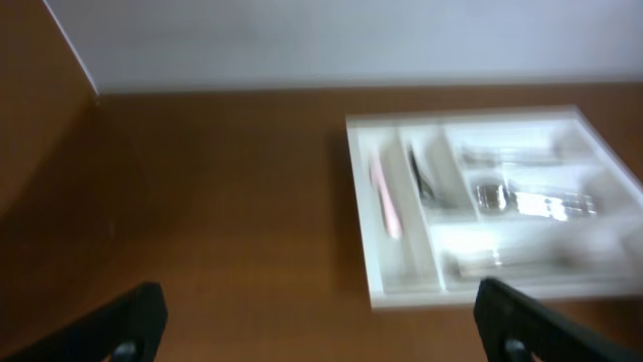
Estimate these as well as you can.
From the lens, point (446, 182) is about 564 mm away.
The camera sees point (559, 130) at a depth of 600 mm.
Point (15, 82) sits 577 mm from the camera.
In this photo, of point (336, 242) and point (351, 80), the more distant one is point (351, 80).
